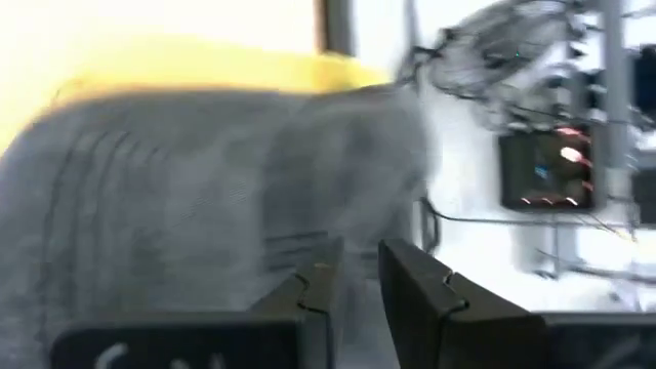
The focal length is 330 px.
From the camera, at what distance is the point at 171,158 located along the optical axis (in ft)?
0.458

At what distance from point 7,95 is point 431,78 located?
5.105 feet

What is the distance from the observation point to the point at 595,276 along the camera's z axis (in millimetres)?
2158

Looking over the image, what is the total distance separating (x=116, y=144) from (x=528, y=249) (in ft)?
8.292

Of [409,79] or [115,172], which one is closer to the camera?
[115,172]

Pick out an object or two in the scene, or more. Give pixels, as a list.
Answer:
- grey hat (185, 195)

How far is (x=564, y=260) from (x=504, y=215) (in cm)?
62.5

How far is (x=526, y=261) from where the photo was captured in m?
2.175

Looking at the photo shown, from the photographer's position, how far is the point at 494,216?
1972 millimetres

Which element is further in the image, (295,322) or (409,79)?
(409,79)

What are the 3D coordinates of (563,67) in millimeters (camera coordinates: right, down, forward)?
(1508, -788, 2139)

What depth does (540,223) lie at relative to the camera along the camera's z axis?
2117 millimetres

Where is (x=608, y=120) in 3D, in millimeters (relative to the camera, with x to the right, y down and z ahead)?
(1582, -389, 1881)

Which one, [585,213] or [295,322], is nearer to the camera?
[295,322]

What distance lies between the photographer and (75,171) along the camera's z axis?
127mm

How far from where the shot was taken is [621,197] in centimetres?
196.3

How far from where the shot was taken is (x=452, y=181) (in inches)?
69.08

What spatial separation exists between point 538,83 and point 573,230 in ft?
3.189
